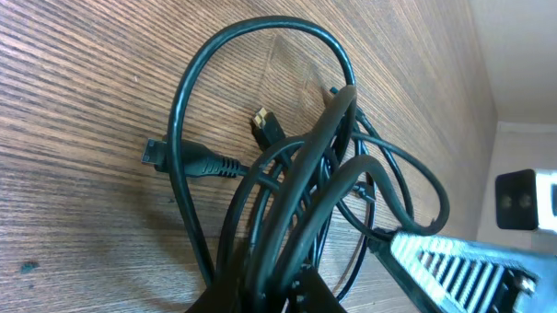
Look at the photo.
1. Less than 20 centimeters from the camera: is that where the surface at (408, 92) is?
No.
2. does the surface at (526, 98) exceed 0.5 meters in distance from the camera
Yes.
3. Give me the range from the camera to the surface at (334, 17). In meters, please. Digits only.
0.214
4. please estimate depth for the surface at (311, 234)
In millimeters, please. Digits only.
80
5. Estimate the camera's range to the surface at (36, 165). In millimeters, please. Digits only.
98
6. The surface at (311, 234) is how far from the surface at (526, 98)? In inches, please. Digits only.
34.8
